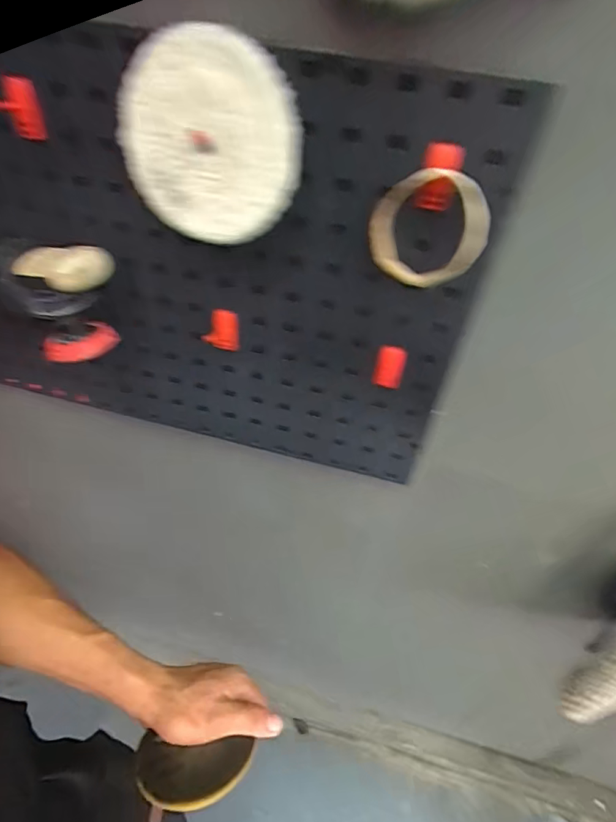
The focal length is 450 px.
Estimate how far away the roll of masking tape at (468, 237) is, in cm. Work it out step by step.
Endpoints: (368, 227), (490, 227)
Real size ≈ 10.7 cm
Size in pixels = 490 − 368 = 122 px
Depth = focal length × real size ÷ size in pixels = 450 × 10.7 ÷ 122 = 39.5 cm
